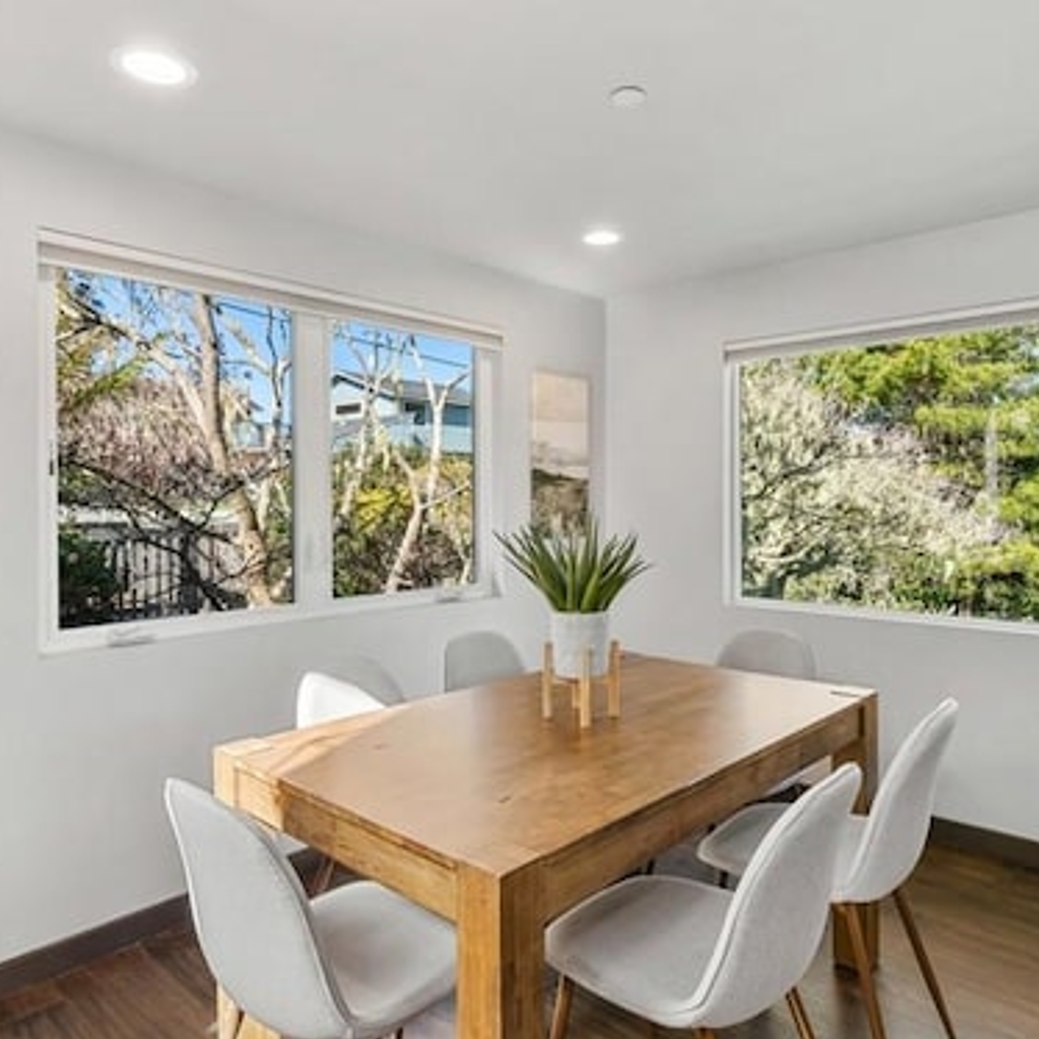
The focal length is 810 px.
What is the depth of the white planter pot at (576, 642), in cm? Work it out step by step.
Edge pixels: (578, 612), (578, 679)
True size ≈ 17.7 cm
Size in pixels = 679 - 612 = 67 px
Depth = focal length × true size / size in pixels = 810 × 17.7 / 67 = 214.0 cm
